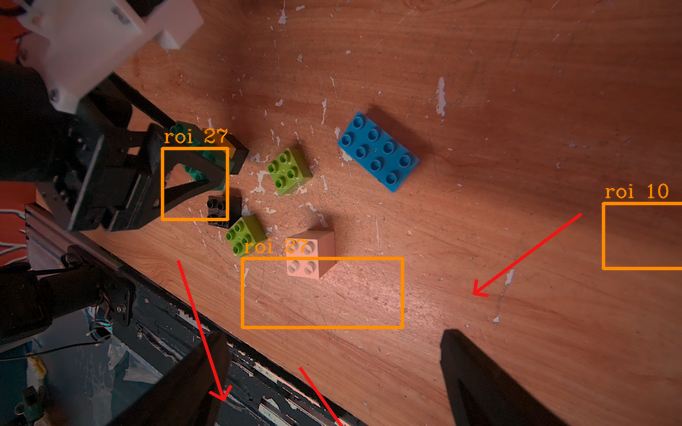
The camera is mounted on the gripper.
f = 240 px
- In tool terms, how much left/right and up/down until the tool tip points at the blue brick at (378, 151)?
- right 35 mm, then up 40 mm
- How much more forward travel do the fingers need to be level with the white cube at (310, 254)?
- 101 mm
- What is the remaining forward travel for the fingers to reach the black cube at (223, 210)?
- 179 mm
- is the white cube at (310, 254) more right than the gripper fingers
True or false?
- false
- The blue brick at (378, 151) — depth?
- 193 mm
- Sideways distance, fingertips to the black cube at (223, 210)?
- left 128 mm
